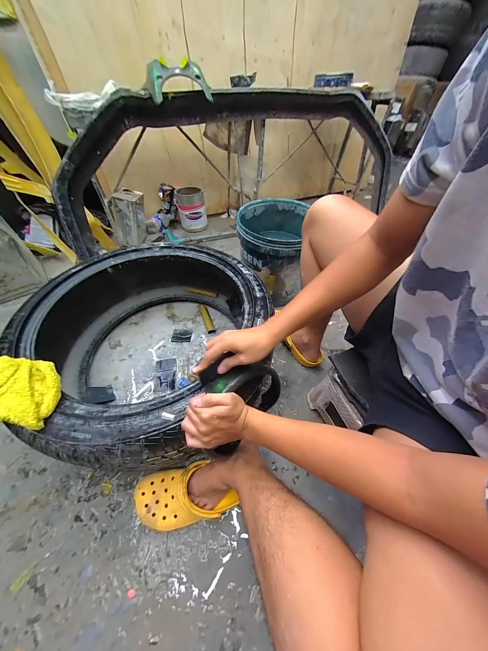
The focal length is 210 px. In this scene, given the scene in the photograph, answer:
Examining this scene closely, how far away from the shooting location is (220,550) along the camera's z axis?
434 mm

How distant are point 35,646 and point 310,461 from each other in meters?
0.605

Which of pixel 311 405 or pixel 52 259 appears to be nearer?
pixel 311 405

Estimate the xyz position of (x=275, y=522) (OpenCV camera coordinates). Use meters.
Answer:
(0.041, 0.255, 0.266)

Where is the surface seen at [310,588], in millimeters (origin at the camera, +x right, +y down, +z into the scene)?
(64, 252, 197)

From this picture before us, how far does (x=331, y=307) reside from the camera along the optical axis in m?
0.344

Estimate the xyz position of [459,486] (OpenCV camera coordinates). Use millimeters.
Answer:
(176, 132, 168)

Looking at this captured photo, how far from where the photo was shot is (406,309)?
28.8 cm

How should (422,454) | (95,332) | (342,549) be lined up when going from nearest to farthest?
(422,454), (342,549), (95,332)

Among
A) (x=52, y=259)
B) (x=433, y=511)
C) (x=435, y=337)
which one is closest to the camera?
(x=433, y=511)

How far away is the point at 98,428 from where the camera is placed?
1.161 feet

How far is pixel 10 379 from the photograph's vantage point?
0.350m

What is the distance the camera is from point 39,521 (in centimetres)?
45.8

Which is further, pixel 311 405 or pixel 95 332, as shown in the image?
pixel 95 332

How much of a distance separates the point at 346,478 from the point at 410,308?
9.06 inches

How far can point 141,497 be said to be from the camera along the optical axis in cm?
44.8

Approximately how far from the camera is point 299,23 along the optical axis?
1.035m

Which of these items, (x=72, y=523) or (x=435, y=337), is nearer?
(x=435, y=337)

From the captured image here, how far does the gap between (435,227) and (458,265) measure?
4.6cm

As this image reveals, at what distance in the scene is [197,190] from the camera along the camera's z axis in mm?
1226

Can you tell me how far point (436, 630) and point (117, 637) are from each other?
1.784 feet

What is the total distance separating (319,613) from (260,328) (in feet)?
1.019

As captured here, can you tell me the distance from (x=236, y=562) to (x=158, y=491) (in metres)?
0.215
